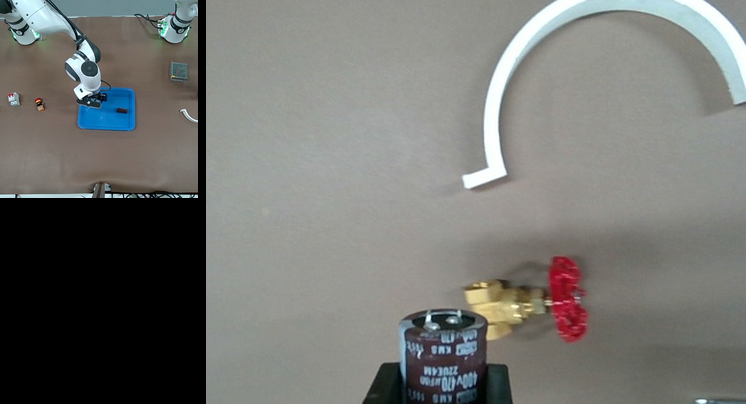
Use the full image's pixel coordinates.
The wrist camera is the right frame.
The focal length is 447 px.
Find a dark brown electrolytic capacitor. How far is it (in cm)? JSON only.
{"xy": [443, 358], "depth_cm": 13.6}
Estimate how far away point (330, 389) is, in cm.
31.7
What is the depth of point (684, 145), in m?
0.28
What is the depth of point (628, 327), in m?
0.30
